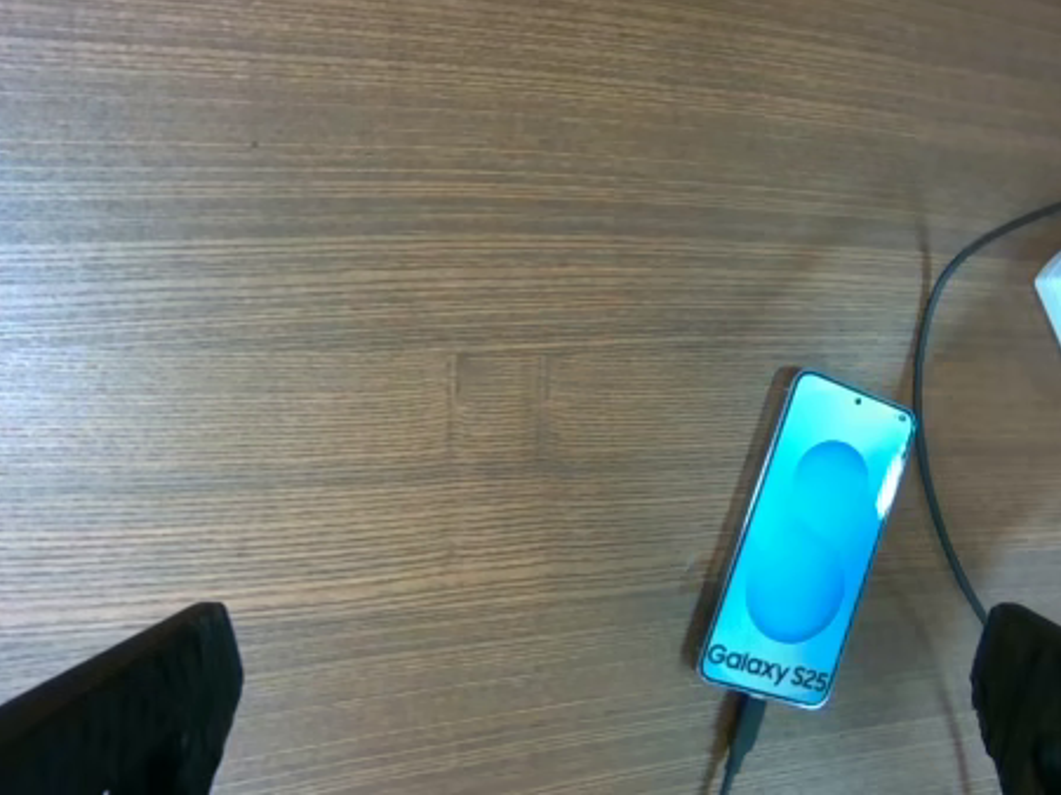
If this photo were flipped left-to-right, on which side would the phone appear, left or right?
left
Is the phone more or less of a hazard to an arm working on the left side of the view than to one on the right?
less
